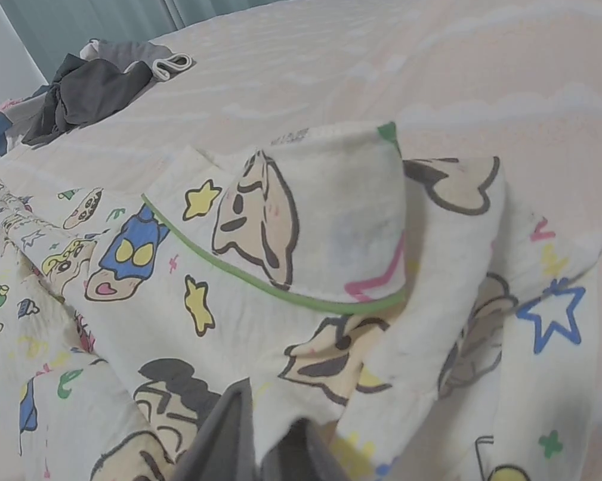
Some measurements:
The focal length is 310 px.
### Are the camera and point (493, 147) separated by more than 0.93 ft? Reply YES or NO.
NO

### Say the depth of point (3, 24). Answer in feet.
4.5 ft

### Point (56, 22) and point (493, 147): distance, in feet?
8.5 ft

